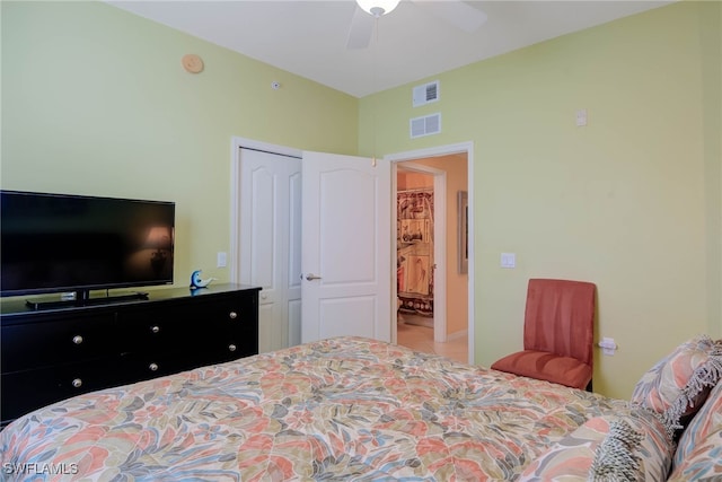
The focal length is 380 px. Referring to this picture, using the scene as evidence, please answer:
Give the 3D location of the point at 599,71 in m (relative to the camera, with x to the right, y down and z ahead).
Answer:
(1.69, -1.20, 2.70)

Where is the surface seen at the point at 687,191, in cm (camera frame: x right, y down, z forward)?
(203, -31, 238)

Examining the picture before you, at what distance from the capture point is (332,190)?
11.6 feet

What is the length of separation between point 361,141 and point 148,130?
84.7 inches

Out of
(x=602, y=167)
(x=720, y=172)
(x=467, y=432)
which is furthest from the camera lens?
(x=602, y=167)

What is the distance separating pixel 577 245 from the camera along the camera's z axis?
2793mm

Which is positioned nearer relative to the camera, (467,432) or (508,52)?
(467,432)

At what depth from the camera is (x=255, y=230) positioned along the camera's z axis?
3.30 m

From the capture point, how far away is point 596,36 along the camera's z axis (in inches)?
107

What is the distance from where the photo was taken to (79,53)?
7.76ft

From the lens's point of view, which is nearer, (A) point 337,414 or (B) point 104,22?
(A) point 337,414

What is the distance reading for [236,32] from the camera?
9.24ft

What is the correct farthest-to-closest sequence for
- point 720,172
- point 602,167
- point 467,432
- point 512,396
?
point 602,167 > point 720,172 > point 512,396 > point 467,432

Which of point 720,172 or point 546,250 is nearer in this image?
point 720,172

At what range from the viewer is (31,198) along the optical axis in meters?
1.96

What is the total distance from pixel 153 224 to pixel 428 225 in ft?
14.1

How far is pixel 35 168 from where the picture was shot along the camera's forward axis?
2.20 meters

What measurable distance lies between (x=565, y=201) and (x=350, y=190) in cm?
182

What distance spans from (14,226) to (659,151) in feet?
12.3

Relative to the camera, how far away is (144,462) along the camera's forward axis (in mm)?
942

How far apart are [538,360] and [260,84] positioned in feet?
10.0

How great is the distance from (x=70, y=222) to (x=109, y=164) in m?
0.56

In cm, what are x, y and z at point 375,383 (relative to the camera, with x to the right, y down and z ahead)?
(5, 55, 148)
